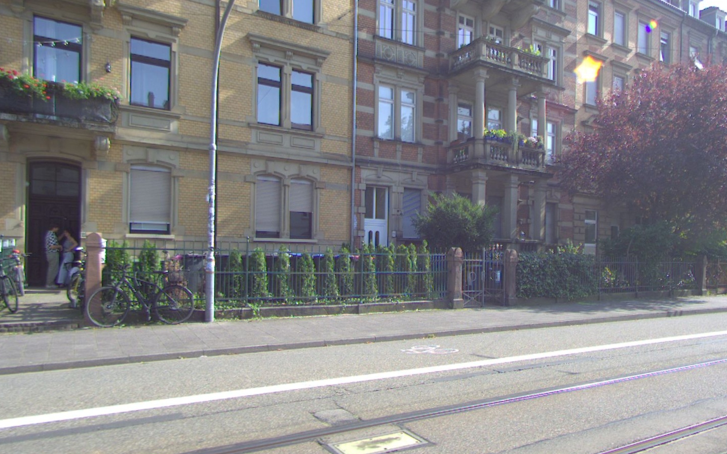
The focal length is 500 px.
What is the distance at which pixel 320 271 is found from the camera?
11905 millimetres

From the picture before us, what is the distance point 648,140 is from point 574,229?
625cm

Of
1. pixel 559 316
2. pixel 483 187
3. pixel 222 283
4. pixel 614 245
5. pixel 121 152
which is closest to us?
pixel 222 283

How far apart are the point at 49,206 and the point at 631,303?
56.8 ft

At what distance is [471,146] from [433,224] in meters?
4.01

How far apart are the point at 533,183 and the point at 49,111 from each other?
55.7ft

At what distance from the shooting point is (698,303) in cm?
1456

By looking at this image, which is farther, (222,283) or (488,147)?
(488,147)

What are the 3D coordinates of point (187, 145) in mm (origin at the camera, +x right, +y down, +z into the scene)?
(-5444, -2417, 15738)

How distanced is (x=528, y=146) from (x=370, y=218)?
7.07 m

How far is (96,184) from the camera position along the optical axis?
14557mm

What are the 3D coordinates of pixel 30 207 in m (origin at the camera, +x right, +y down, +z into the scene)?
(-9.71, -0.53, 14.95)

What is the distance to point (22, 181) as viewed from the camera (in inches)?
568

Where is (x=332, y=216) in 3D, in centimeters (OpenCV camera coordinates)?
(-111, -35, 1806)

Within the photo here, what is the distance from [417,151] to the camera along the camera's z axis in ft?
65.8

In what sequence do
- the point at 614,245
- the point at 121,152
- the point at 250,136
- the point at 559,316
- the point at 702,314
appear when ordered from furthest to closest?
the point at 614,245
the point at 250,136
the point at 121,152
the point at 702,314
the point at 559,316

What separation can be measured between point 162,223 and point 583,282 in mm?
13454

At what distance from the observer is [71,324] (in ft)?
28.9

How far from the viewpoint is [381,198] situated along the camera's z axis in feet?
64.9

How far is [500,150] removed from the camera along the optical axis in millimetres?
19686

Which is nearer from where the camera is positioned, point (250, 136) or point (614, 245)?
point (250, 136)

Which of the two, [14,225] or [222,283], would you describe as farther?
[14,225]

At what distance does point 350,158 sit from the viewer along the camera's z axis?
18.6 meters
